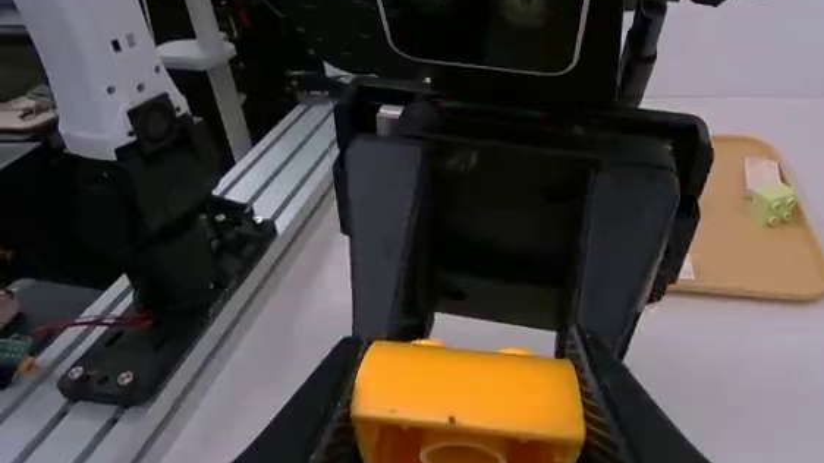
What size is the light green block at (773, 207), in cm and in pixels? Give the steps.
Actual span ~ 3.7 cm
Opposite edges: (768, 185), (778, 223)
Span in the image = sqrt((778 - 768)**2 + (223 - 185)**2) = 39 px
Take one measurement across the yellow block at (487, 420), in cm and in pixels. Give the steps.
Actual span ~ 3.0 cm
Opposite edges: (354, 420), (582, 420)
Span in the image = 582 - 354 = 228 px
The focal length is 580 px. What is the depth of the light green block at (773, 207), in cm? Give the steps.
Distance from the camera = focal length * actual span / span in the image = 580 * 3.7 / 39 = 55.0 cm
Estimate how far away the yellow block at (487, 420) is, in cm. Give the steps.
Distance from the camera = focal length * actual span / span in the image = 580 * 3.0 / 228 = 7.6 cm
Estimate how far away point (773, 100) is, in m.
0.779
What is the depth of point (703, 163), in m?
0.148
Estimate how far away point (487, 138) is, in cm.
14.0
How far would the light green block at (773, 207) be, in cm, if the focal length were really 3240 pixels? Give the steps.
Distance from the camera = focal length * actual span / span in the image = 3240 * 3.7 / 39 = 307.4 cm
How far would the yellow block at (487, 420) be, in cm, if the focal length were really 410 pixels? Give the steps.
Distance from the camera = focal length * actual span / span in the image = 410 * 3.0 / 228 = 5.4 cm
